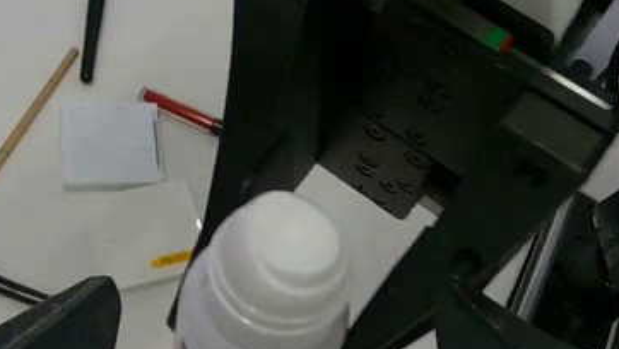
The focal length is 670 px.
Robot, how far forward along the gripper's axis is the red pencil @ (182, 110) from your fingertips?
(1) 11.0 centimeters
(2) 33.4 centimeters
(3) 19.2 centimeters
2
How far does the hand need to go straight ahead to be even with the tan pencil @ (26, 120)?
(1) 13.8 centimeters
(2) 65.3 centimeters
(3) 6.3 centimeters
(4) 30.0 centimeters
4
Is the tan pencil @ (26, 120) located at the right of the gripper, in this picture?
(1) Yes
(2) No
2
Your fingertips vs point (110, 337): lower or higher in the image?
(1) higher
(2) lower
1
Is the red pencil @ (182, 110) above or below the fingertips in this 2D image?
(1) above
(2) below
1
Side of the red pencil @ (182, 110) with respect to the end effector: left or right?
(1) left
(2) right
1
